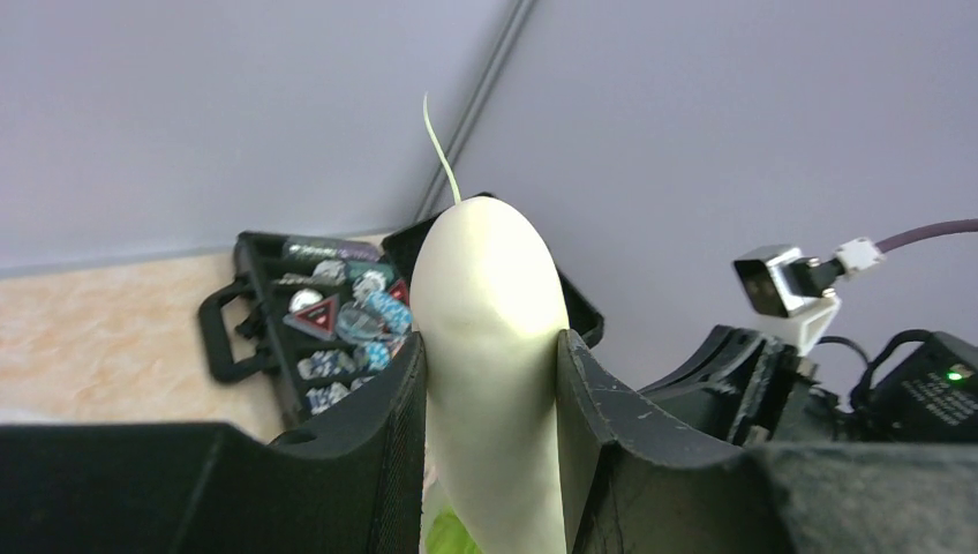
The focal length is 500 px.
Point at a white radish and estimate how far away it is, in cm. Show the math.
Location: (487, 294)
Opposite edges: (416, 324), (568, 324)
Size in pixels = 568 − 416 = 152 px
True size ≈ 4.3 cm
Depth = focal length × true size / size in pixels = 500 × 4.3 / 152 = 14.1 cm
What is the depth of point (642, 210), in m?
0.797
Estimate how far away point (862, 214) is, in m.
0.632
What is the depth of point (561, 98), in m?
0.844
